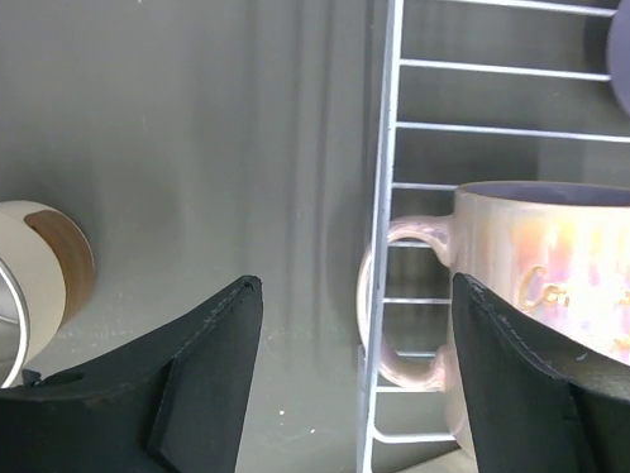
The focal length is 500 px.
(1) What's the depth to the point at 419,339?
(A) 277 mm
(B) 164 mm
Solution: A
(2) Please verify whether the lens is less than 600 mm from the point at 378,87.
(A) No
(B) Yes
Solution: B
(3) is the point at 38,374 closer than 200 mm to the camera
(A) No
(B) Yes
Solution: A
(4) Can you see whether the point at 180,10 or the point at 566,295 is farther from the camera?
(A) the point at 566,295
(B) the point at 180,10
Solution: B
(5) Is the point at 273,185 or the point at 206,459 the nearer one?
(A) the point at 206,459
(B) the point at 273,185
Solution: A
(6) What's the spatial distance between the point at 180,10 and the point at 566,295?
(A) 337 mm
(B) 541 mm
(C) 210 mm
(D) 131 mm
Solution: C
(7) How far is the point at 273,185 located from the point at 419,339?
(A) 118 mm
(B) 250 mm
(C) 529 mm
(D) 1118 mm
Solution: A
